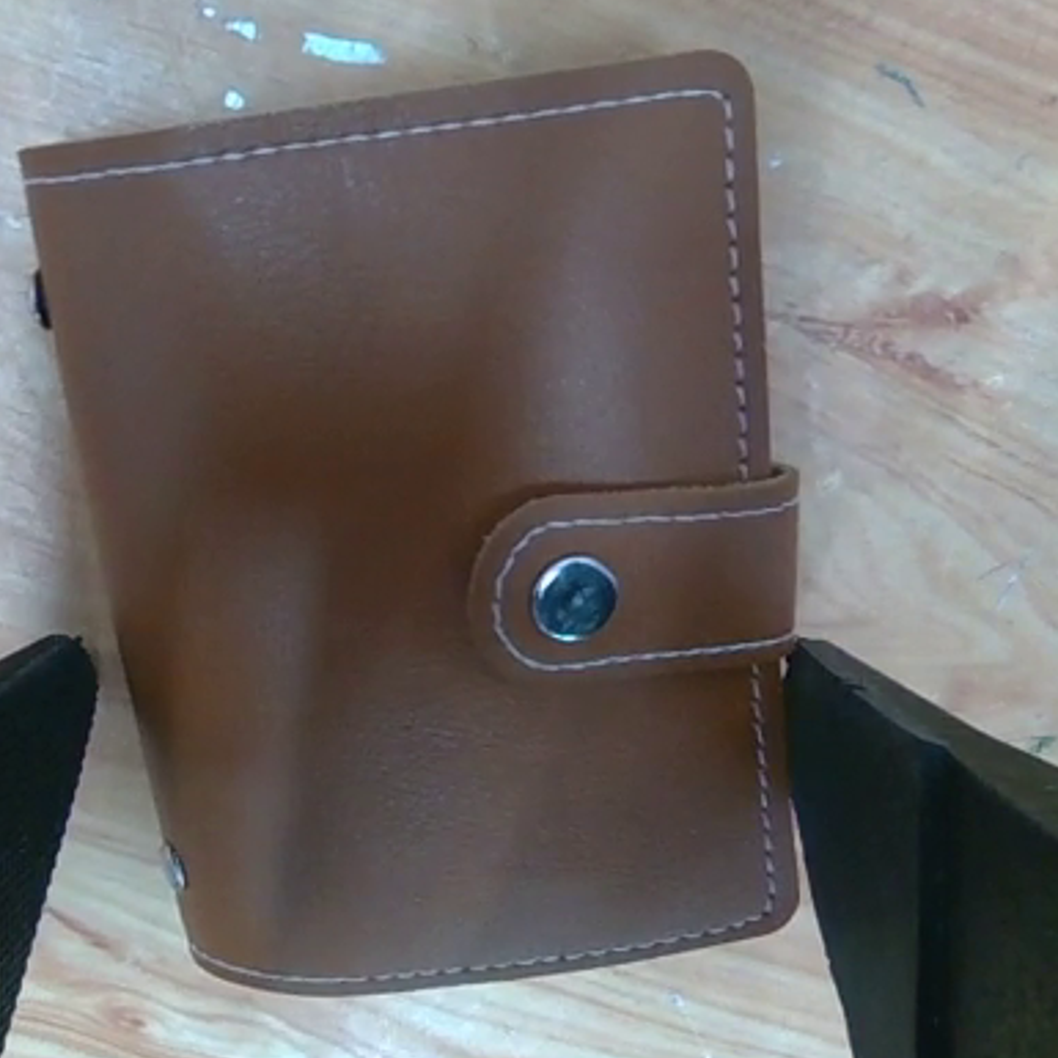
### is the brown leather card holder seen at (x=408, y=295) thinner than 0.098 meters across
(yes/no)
yes

